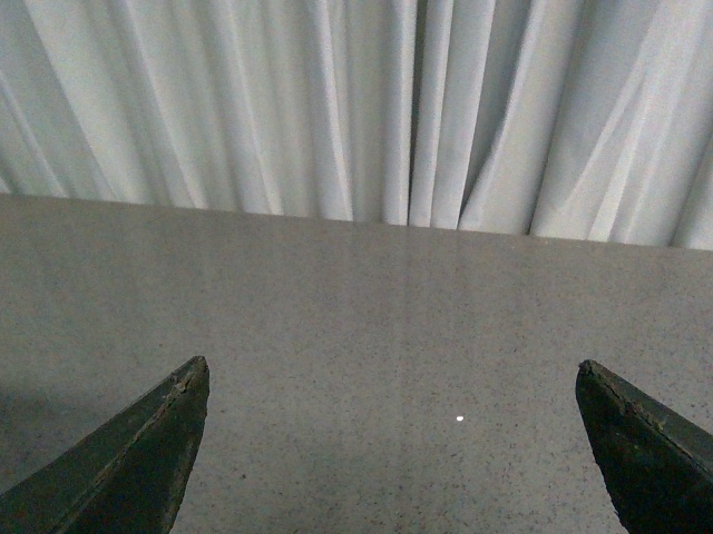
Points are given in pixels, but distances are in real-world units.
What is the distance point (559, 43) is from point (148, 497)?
0.586 metres

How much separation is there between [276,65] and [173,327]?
38.1 centimetres

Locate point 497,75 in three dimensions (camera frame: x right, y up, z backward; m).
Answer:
(0.167, 0.236, -0.525)

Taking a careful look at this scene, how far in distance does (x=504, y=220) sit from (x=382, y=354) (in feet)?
1.053

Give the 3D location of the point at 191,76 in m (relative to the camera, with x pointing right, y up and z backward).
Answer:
(-0.241, 0.286, -0.641)

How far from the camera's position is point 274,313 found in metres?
0.500

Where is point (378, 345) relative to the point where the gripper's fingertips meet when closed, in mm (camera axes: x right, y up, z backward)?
(14, -52, -350)

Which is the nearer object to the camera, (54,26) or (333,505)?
(333,505)

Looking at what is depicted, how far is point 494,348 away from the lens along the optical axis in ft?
1.451

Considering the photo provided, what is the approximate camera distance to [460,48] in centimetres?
50.6

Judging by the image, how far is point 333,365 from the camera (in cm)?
42.6

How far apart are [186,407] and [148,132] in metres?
0.735

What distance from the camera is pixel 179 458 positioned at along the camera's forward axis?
0.279 feet

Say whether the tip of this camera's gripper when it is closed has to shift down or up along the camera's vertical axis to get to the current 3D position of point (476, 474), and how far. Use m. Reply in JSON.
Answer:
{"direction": "down", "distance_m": 0.126}

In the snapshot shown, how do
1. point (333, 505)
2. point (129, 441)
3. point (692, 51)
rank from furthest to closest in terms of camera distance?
1. point (692, 51)
2. point (333, 505)
3. point (129, 441)

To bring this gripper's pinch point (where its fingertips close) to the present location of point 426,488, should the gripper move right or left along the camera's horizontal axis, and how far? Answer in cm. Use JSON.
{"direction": "right", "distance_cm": 4.2}

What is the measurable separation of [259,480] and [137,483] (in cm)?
28.0

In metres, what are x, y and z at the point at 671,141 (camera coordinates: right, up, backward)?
(0.377, 0.157, -0.527)

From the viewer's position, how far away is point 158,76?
0.641 metres

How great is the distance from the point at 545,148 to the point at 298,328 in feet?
1.285

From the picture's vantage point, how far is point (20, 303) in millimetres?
524

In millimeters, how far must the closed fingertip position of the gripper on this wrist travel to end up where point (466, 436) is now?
286

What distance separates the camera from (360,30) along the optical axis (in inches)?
21.90

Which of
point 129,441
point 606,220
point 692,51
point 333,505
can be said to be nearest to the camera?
point 129,441

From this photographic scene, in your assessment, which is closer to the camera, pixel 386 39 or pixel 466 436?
pixel 466 436

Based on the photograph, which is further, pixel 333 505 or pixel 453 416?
pixel 453 416

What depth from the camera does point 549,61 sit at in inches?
20.21
